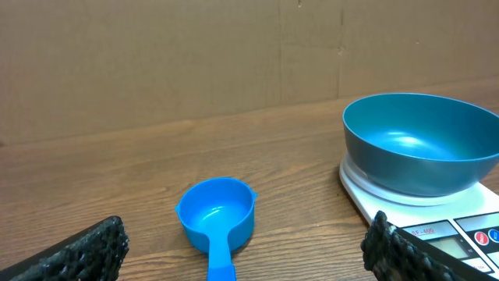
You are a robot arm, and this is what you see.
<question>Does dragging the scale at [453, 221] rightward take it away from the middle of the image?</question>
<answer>Yes</answer>
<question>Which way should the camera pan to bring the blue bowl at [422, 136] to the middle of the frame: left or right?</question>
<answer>Right</answer>
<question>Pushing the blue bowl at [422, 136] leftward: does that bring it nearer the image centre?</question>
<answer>Yes</answer>
